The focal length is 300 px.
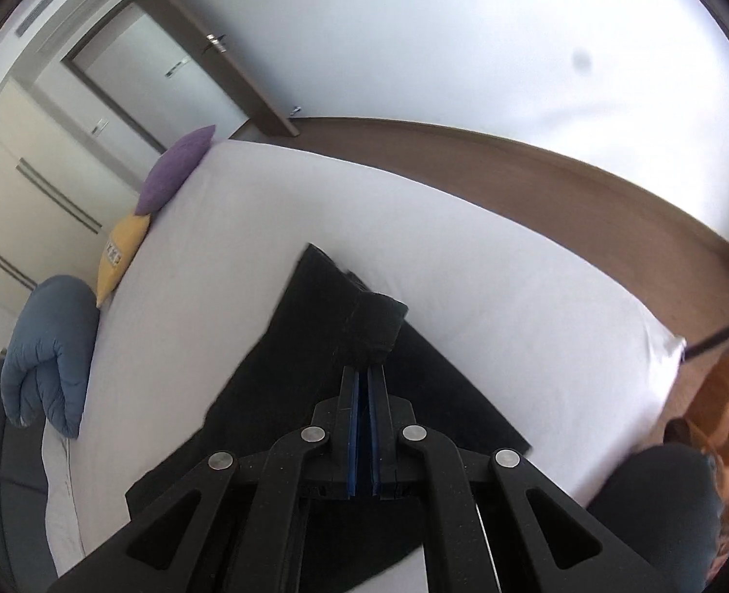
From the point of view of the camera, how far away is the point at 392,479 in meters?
0.067

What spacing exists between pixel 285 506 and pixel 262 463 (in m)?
0.021

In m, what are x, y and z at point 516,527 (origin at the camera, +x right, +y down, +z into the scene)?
(0.032, 0.049, 0.045)

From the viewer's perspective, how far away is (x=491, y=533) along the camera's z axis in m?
0.056

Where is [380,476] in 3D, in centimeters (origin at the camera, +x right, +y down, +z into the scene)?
(0.4, 4.5, 6.8)

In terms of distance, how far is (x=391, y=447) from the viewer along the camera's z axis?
7.7 cm

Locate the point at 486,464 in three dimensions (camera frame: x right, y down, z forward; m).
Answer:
(0.033, 0.046, 0.071)

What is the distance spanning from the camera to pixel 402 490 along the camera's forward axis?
68 mm

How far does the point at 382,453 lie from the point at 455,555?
38 mm

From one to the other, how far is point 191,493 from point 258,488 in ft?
0.061

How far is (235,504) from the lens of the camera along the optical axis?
58 millimetres

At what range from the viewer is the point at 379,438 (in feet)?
0.264

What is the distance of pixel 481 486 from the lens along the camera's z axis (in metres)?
0.066

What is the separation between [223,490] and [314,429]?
0.032 m

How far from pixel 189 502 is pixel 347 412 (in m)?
0.056

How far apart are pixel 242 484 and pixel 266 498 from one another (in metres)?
0.013

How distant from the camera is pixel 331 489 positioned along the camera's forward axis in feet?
0.220

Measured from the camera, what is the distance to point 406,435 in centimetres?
7.8
